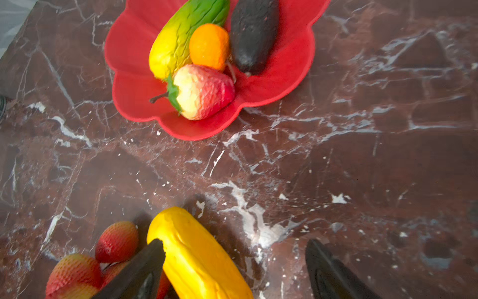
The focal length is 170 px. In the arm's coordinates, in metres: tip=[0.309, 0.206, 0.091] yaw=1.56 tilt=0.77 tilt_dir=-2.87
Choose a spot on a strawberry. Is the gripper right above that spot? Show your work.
Strawberry: pixel (202, 91)
Where the gripper would land: (253, 225)
Gap right in the picture ≈ -0.035 m
Gap up in the picture ≈ 0.116 m
Picture right, in the arm's axes = (cos(yaw), sin(yaw)) = (cos(1.56), sin(1.56)) = (0.011, 1.000)
Picture up, in the arm's axes = (-sin(yaw), cos(yaw)) = (-1.000, 0.011)
Move = gap right × picture right + gap up × picture up = -0.035 × (0.011, 1.000) + 0.116 × (-1.000, 0.011) = (-0.116, -0.034) m
Goal = tip + move = (0.309, 0.206) + (-0.116, -0.034) = (0.193, 0.172) m
Distance to move = √((-0.116)² + (-0.034)²) = 0.121 m
Lined up (within 0.02 m)? 0.121 ≥ 0.02, so no
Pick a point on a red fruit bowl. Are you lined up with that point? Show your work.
Red fruit bowl: pixel (291, 59)
Where the gripper would land: (253, 225)
Gap right in the picture ≈ 0.049 m
Gap up in the picture ≈ 0.145 m
Picture right, in the arm's axes = (cos(yaw), sin(yaw)) = (cos(1.56), sin(1.56)) = (0.011, 1.000)
Picture up, in the arm's axes = (-sin(yaw), cos(yaw)) = (-1.000, 0.011)
Move = gap right × picture right + gap up × picture up = 0.049 × (0.011, 1.000) + 0.145 × (-1.000, 0.011) = (-0.144, 0.051) m
Goal = tip + move = (0.309, 0.206) + (-0.144, 0.051) = (0.165, 0.257) m
Distance to move = √((-0.144)² + 0.051²) = 0.153 m
Lined up (within 0.02 m)? 0.153 ≥ 0.02, so no
